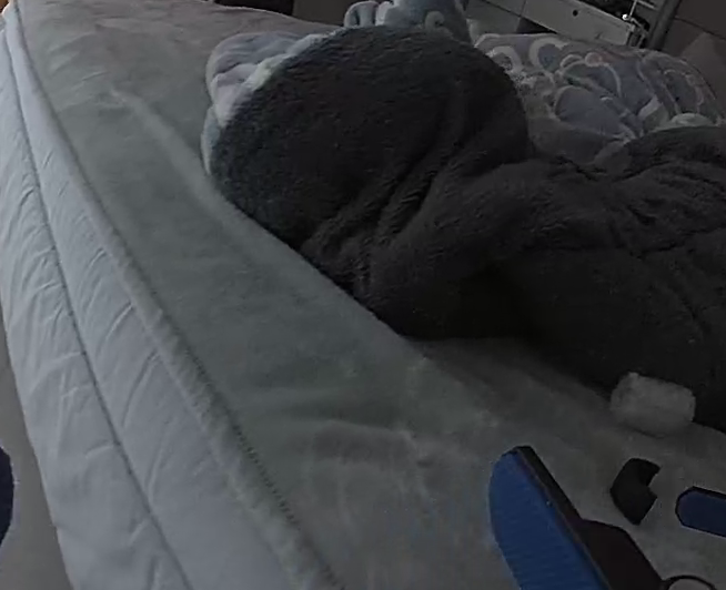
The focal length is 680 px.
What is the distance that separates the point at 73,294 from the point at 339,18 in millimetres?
1975

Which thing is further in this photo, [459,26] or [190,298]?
[459,26]

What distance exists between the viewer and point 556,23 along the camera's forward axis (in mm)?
2235

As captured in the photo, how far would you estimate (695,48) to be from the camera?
1.71m

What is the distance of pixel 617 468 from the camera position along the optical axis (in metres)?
0.40

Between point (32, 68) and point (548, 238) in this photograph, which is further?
point (32, 68)

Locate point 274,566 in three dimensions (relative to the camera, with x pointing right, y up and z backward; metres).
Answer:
(-0.036, -0.120, -0.284)

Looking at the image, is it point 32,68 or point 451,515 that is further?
point 32,68

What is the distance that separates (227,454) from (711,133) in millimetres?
617

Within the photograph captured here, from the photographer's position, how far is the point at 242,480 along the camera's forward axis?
1.025ft

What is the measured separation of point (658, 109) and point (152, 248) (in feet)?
2.75

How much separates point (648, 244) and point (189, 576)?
428 millimetres

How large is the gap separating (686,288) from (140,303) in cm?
41.0

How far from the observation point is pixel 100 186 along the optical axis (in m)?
0.51

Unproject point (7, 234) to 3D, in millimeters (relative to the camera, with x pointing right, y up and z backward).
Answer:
(-374, 63, -652)

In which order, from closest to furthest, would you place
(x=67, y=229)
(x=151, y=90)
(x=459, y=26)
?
1. (x=67, y=229)
2. (x=151, y=90)
3. (x=459, y=26)

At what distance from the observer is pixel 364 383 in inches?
15.23

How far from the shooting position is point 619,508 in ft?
1.20

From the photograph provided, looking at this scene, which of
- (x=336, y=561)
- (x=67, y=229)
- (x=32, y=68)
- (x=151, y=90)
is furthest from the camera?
(x=32, y=68)

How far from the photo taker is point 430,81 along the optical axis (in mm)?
443

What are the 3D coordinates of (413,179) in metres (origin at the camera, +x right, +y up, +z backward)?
(0.034, 0.075, -0.444)

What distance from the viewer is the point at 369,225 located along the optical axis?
450 mm

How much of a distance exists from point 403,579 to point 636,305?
0.27 metres
